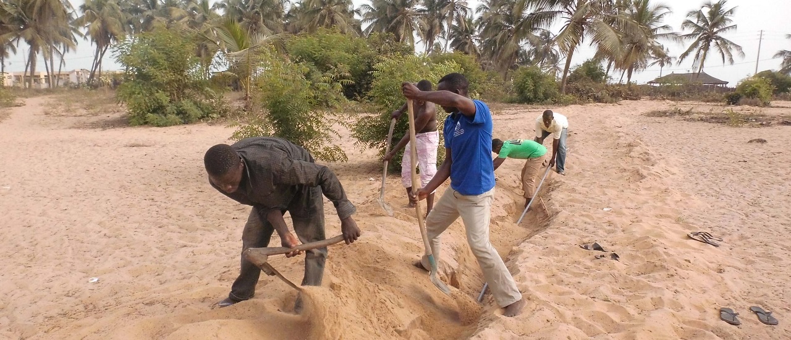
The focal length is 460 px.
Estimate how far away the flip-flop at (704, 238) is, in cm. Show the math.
Endpoints: (687, 234), (720, 245)
True size ≈ 36.4 cm
Apparent size = √((720 - 687)² + (245 - 234)²) = 35 px
Depth = focal length × true size / apparent size = 460 × 36.4 / 35 = 478.4 cm
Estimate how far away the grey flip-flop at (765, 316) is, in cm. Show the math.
Endpoints: (749, 309), (778, 320)
True size ≈ 21.7 cm
Apparent size = √((778 - 749)² + (320 - 309)²) = 31 px
Depth = focal length × true size / apparent size = 460 × 21.7 / 31 = 322.0 cm
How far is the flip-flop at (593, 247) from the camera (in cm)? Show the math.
Endpoints: (579, 245), (607, 251)
True size ≈ 29.1 cm
Apparent size = √((607 - 579)² + (251 - 245)²) = 29 px
Depth = focal length × true size / apparent size = 460 × 29.1 / 29 = 461.6 cm
